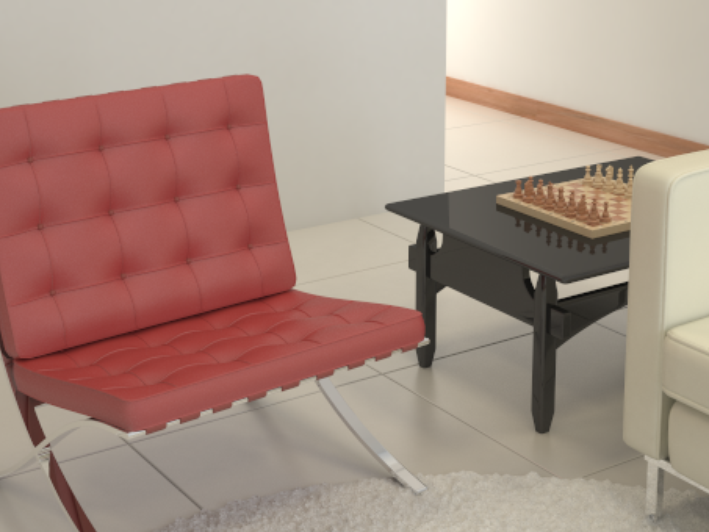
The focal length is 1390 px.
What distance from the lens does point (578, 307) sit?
3240 mm

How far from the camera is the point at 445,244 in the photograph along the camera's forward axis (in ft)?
11.4

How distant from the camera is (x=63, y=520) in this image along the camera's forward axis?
2.92 m

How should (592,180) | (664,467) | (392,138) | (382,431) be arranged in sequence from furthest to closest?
1. (392,138)
2. (592,180)
3. (382,431)
4. (664,467)

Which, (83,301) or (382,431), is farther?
(382,431)

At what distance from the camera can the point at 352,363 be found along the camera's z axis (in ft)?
9.12

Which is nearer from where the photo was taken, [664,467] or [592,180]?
[664,467]

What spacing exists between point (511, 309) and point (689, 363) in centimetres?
72

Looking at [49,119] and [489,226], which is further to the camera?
[489,226]

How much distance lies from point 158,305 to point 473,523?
2.61 ft

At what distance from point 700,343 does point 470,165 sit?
9.95 ft

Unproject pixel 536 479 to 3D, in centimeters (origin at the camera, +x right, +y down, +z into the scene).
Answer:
(39, 45, 305)

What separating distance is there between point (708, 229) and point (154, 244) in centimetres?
116

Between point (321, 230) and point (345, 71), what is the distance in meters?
0.55

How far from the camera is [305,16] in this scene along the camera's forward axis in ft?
15.0

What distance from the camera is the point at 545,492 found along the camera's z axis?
2992 millimetres

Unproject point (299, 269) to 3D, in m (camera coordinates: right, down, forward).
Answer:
(-0.17, 0.01, 4.38)

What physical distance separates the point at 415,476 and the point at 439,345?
2.51 feet

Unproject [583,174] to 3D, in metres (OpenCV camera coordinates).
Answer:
(0.64, -0.25, 3.85)

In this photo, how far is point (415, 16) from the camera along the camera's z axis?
4.80 metres

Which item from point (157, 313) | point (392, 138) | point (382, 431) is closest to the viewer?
point (157, 313)

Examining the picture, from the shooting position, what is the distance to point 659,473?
285 centimetres

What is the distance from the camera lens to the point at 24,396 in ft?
9.44
